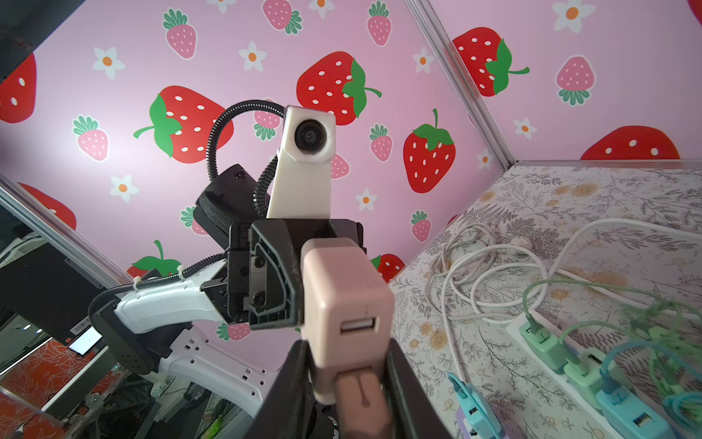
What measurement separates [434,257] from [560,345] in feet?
1.33

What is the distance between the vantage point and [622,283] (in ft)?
1.13

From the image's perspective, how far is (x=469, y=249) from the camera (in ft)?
1.94

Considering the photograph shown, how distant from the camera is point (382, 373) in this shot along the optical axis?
0.09 metres

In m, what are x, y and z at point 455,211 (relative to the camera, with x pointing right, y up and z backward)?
(0.347, 0.012, -0.784)

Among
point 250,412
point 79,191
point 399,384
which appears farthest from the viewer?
point 79,191

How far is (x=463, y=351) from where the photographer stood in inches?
16.89

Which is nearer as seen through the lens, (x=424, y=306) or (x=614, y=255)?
(x=614, y=255)

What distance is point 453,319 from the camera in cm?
47.9

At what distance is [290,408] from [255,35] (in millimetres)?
735

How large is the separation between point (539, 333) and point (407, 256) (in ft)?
1.61

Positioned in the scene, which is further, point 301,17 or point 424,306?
point 301,17

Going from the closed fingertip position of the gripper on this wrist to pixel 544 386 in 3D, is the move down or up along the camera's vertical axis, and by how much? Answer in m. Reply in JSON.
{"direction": "down", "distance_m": 0.159}

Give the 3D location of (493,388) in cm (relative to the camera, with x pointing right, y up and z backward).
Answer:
(21.5, -23.6, -35.9)

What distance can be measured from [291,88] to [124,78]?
379 mm

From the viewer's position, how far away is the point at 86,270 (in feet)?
2.04

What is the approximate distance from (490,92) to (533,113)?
0.12m

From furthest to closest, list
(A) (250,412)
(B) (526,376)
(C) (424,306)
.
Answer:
(C) (424,306)
(A) (250,412)
(B) (526,376)

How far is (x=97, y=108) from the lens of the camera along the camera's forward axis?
0.57 m

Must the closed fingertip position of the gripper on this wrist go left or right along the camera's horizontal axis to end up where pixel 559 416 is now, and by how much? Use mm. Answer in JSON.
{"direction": "right", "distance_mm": 254}

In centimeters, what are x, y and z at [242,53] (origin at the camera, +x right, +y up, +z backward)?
(-25.7, 37.0, -60.2)

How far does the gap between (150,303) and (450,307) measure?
20.03 inches

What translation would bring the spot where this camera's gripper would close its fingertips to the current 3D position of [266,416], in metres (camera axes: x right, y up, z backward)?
(-0.021, 0.003, 0.033)

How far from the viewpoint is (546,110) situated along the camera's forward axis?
57.5 centimetres

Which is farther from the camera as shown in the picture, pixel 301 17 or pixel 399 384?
pixel 301 17

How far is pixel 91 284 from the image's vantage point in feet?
2.29

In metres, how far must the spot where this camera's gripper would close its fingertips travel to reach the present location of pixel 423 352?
0.46
